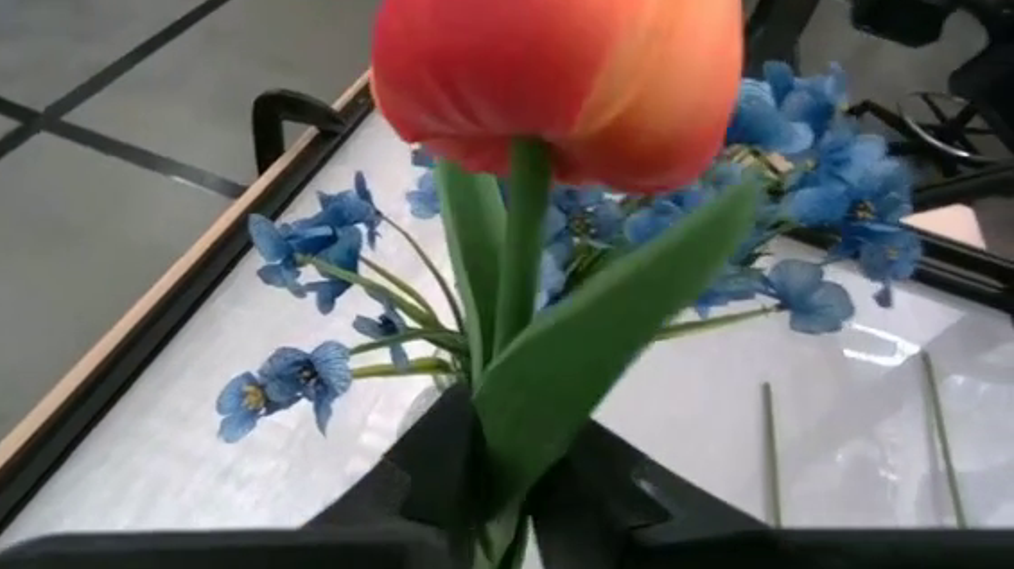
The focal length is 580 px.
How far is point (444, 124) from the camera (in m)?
0.080
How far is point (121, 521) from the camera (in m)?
0.360
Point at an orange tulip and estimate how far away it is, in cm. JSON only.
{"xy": [557, 74], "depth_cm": 6.8}
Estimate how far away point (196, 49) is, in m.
2.179
